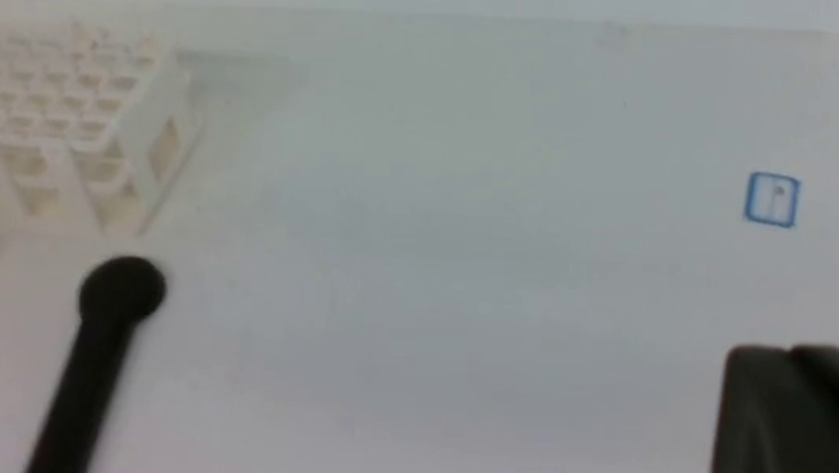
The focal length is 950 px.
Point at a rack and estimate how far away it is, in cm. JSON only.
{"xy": [46, 121], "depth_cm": 47.8}
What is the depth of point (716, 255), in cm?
48.5
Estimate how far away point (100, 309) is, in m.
0.463
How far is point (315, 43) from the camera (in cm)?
61.0
